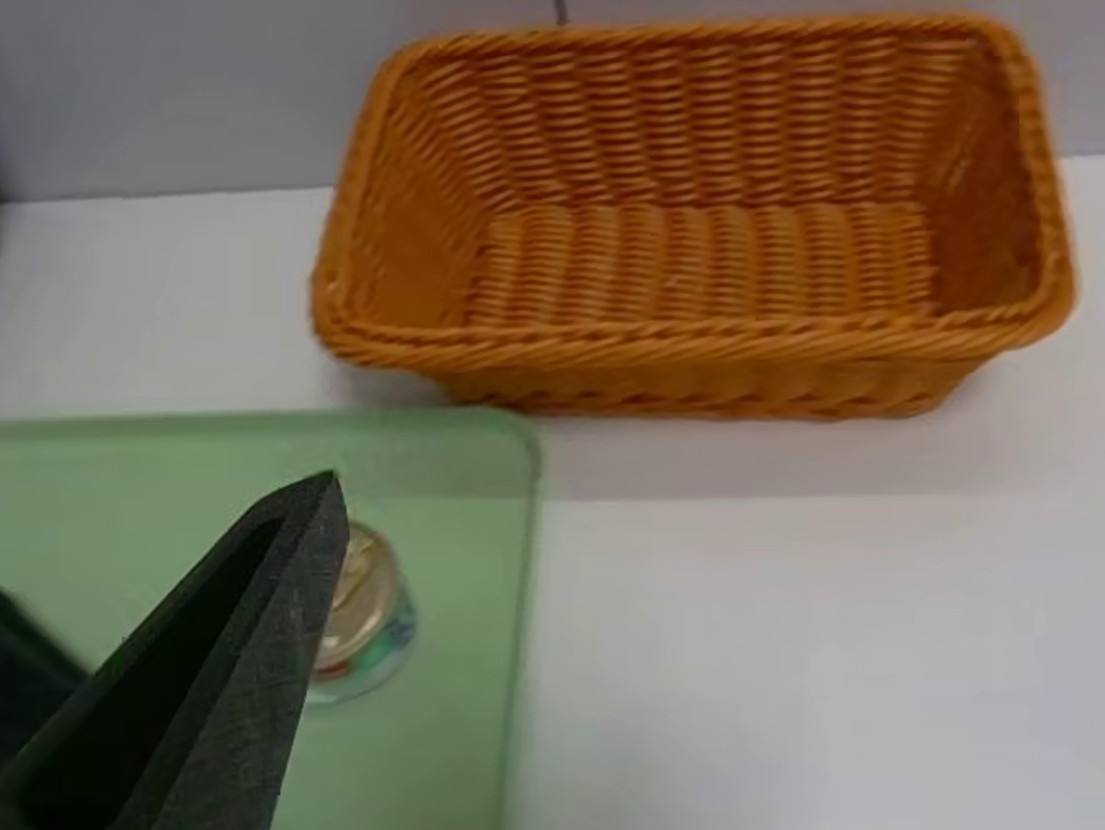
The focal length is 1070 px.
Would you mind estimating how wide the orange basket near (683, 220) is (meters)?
0.181
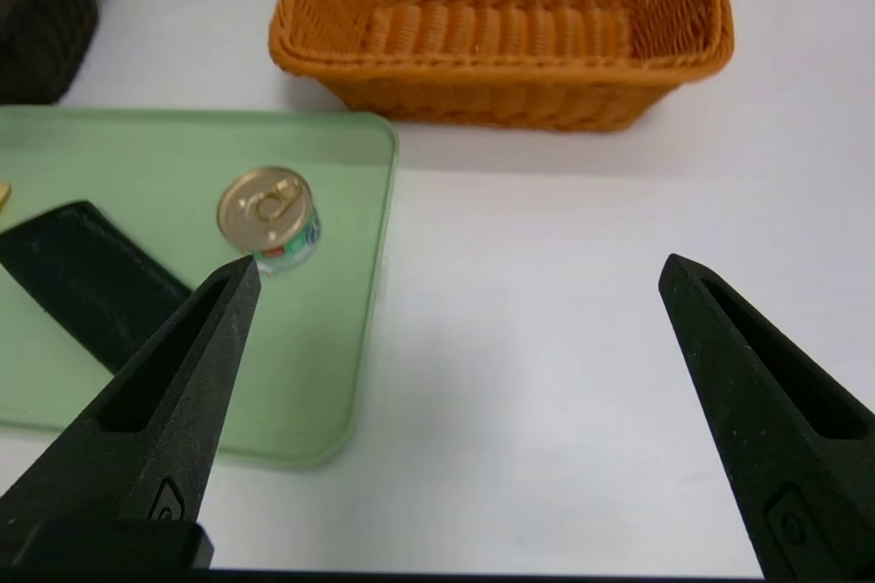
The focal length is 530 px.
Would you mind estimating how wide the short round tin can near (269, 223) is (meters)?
0.071
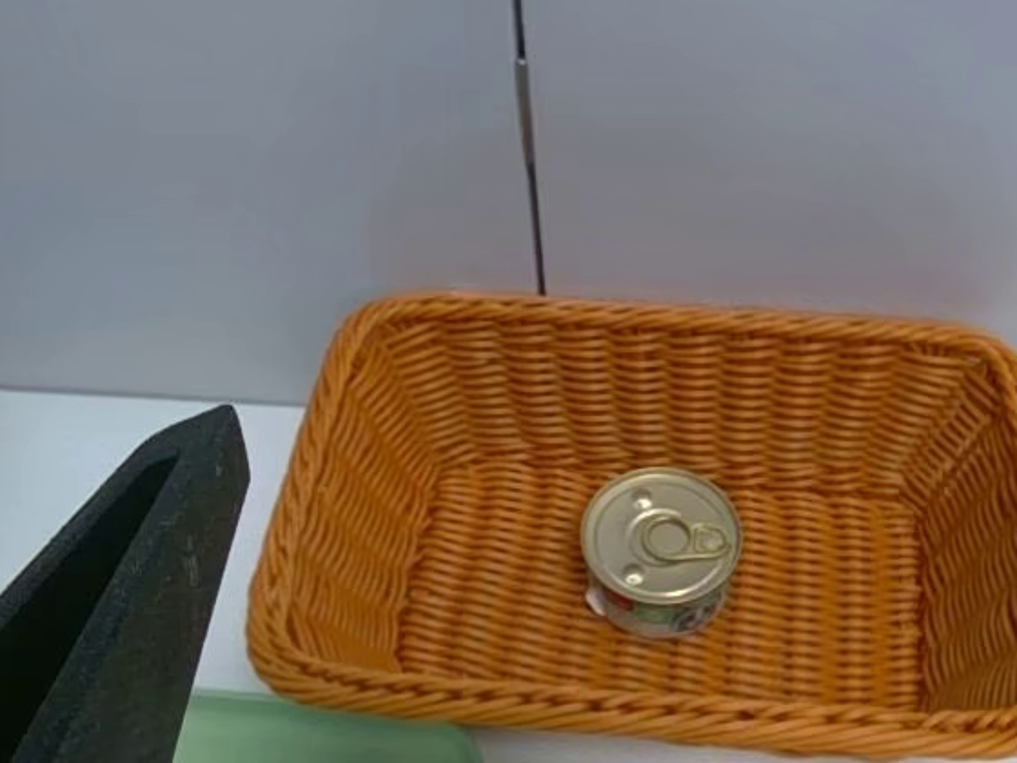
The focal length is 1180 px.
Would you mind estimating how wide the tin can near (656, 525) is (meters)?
0.063
